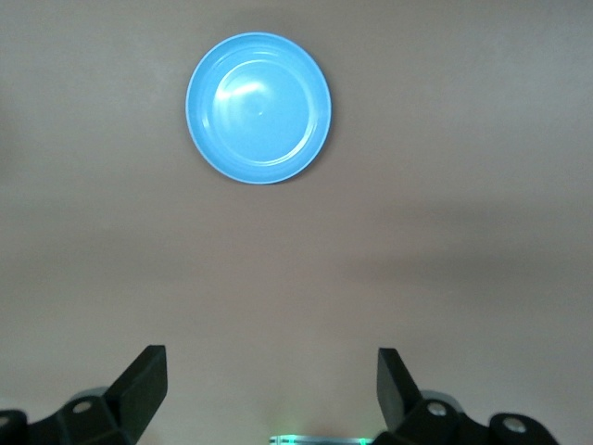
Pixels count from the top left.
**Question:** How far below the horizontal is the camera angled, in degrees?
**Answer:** 75°.

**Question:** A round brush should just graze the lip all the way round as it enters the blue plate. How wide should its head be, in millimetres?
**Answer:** 188 mm.

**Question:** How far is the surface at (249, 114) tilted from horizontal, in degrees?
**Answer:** 1°.

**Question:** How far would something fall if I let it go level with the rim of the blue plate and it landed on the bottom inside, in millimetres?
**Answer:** 14 mm.

